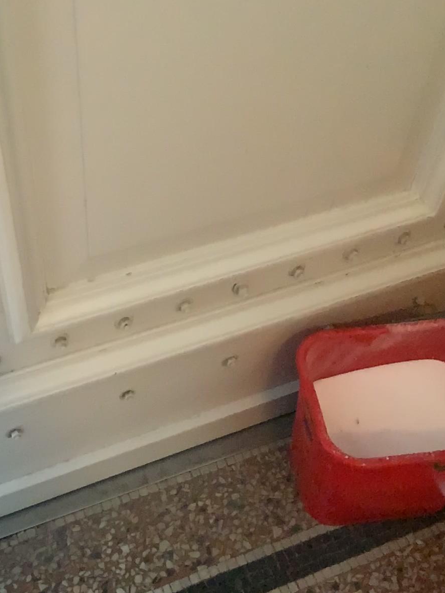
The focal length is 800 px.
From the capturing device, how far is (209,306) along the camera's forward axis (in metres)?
1.14

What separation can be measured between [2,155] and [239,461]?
0.78 m

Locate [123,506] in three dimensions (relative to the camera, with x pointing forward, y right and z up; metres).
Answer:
(1.30, -0.16, -0.35)

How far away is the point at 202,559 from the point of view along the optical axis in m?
1.26

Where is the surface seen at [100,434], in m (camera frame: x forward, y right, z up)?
(1.25, -0.19, -0.22)

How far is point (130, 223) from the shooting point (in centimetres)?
96

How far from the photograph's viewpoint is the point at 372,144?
1044 mm

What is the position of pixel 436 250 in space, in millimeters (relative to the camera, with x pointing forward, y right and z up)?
(1265, 328, 71)

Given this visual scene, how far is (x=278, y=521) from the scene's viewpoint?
4.30 ft

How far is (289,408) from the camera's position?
1420 millimetres

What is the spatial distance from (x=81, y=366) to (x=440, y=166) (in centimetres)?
55

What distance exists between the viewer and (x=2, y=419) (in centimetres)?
110

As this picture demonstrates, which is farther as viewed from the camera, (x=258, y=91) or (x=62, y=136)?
(x=258, y=91)

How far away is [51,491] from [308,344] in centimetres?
48

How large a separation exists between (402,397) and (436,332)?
0.38 feet

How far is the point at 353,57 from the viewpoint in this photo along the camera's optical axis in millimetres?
912

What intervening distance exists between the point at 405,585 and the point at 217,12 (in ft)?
3.01

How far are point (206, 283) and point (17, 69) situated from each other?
0.43 meters

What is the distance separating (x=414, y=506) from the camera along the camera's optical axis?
1276 mm
